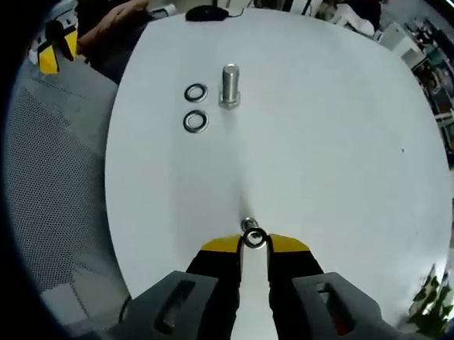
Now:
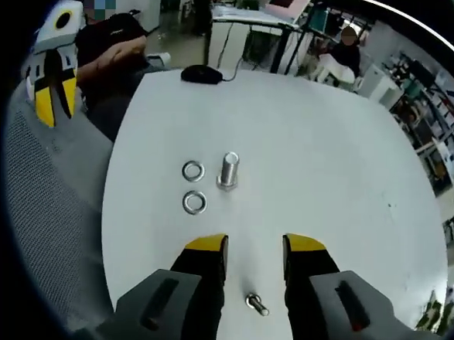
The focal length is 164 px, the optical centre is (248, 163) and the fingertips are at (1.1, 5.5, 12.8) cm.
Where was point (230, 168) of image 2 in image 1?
[230, 79]
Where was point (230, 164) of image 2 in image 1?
[230, 74]
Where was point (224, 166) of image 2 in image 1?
[224, 79]
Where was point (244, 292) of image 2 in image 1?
[240, 216]
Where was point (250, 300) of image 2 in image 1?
[246, 223]
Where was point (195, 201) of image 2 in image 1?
[196, 119]
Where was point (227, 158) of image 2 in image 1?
[225, 68]
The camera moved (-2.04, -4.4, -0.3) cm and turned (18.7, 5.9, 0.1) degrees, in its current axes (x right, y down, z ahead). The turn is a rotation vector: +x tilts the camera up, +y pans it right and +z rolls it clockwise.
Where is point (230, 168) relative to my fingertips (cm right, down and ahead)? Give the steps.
In image 1: (230, 79)
Lens distortion: too large to triangulate
Depth: about 19.9 cm
Right of the camera = (x - centre x) * depth / focal length = (230 - 248) * 19.9 / 164 = -2.2 cm
Down from the camera = (y - centre y) * depth / focal length = (168 - 163) * 19.9 / 164 = 0.6 cm
Offset = (right, down, depth) - fingertips = (-2.2, 0.6, 19.9) - (1.1, 5.5, 12.8) = (-3.3, -4.9, 7.1) cm
Is that point where the fingertips would close? no
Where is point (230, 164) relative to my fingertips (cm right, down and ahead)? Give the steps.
In image 1: (230, 74)
Lens distortion: too large to triangulate
Depth: about 19.1 cm
Right of the camera = (x - centre x) * depth / focal length = (230 - 248) * 19.1 / 164 = -2.1 cm
Down from the camera = (y - centre y) * depth / focal length = (164 - 163) * 19.1 / 164 = 0.1 cm
Offset = (right, down, depth) - fingertips = (-2.1, 0.1, 19.1) - (1.1, 5.5, 12.8) = (-3.2, -5.4, 6.3) cm
Is that point where the fingertips would close? no
